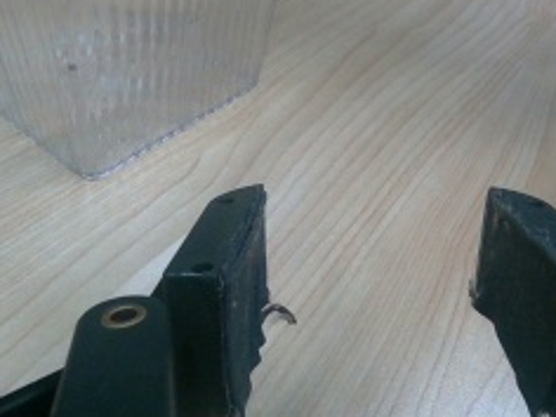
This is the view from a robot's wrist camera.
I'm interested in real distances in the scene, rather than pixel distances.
Q: distance between point (154,1) and point (156,359)? Answer: 13.3cm
Which is further into the scene, point (427,111) or point (524,411)? Answer: Point (427,111)
What's the depth of point (243,69) in this frame? Answer: 23.3cm
Could you estimate how far point (154,1) is from the camera? Answer: 16.5cm
What depth would a depth sensor at the camera report for point (340,279)? Answer: 18.5cm
What's the camera depth reading for point (156,359)? Answer: 6.4cm
